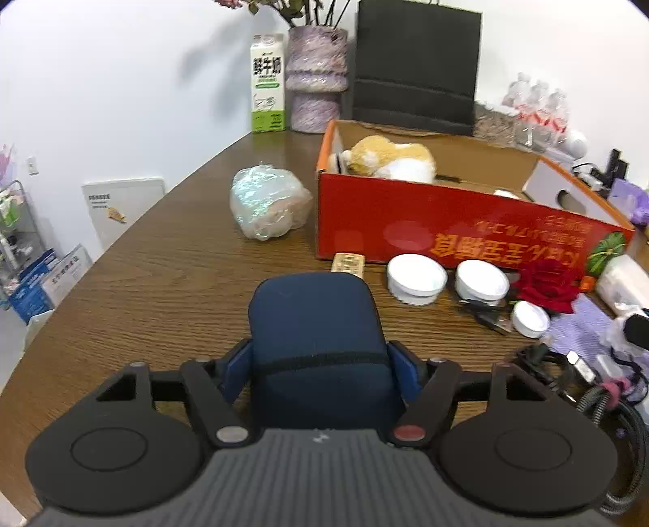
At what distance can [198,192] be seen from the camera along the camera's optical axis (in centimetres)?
35.2

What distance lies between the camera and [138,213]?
0.920 meters

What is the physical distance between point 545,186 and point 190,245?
467mm

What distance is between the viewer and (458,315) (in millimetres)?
195

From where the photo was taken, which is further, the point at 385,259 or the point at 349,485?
the point at 385,259

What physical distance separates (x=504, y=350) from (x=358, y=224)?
13.5 cm

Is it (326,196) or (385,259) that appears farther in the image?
(385,259)

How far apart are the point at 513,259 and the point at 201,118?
810mm

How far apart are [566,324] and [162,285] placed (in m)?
0.318

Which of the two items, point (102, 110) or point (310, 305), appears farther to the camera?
point (102, 110)

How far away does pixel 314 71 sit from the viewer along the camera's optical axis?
51.2 centimetres

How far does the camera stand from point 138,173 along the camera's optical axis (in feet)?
2.735

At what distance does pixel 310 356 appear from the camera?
0.421ft

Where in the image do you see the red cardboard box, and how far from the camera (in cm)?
(446, 226), 20.6 cm

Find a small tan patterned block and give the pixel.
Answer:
(348, 264)

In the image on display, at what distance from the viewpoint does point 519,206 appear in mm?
188

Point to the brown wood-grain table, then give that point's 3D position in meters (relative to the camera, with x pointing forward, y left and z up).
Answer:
[162, 283], at (0.215, 0.127, -0.010)

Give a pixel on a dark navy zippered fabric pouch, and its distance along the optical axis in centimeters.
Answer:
(319, 324), 14.1 centimeters

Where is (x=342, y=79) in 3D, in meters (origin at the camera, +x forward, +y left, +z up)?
(0.540, -0.041, 0.400)

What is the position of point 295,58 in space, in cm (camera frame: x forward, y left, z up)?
(50.7, 5.5, 43.4)

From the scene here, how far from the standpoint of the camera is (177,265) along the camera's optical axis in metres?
0.233
